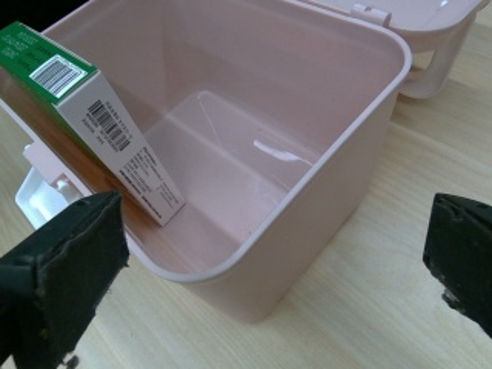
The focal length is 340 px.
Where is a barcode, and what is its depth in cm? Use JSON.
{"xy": [57, 74], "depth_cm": 16.0}
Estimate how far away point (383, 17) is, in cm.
18.2
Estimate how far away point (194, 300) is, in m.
0.239
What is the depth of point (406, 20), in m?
0.201
